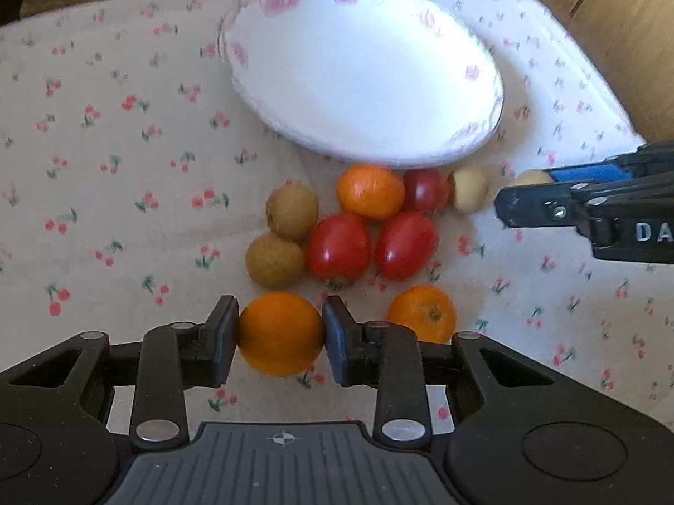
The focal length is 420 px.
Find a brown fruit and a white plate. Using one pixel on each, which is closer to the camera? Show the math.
Brown fruit: at (273, 260), depth ~ 18.1 cm
White plate: at (360, 69), depth ~ 26.6 cm
Compare the depths: 18.1 < 26.6
Answer: brown fruit
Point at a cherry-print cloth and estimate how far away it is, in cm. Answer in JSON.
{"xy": [96, 175], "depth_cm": 21.4}
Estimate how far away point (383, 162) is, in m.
0.200
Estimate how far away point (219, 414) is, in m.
0.164
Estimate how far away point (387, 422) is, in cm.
6.3
